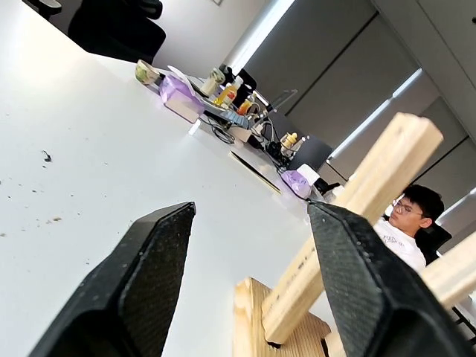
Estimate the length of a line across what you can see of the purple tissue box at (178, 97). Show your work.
True size: about 13.1 cm
Opposite edges: (161, 84), (201, 114)
Size in the image = sqrt((201 - 161)^2 + (114 - 84)^2) = 50 px
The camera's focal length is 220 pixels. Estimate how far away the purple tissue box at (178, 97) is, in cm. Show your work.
Depth = focal length * true size / size in the image = 220 * 13.1 / 50 = 57.6 cm
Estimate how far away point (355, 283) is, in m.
0.062
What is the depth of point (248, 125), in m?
0.918
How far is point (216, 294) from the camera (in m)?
0.223
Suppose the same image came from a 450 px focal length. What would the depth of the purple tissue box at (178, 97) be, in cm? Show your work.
Depth = focal length * true size / size in the image = 450 * 13.1 / 50 = 117.9 cm
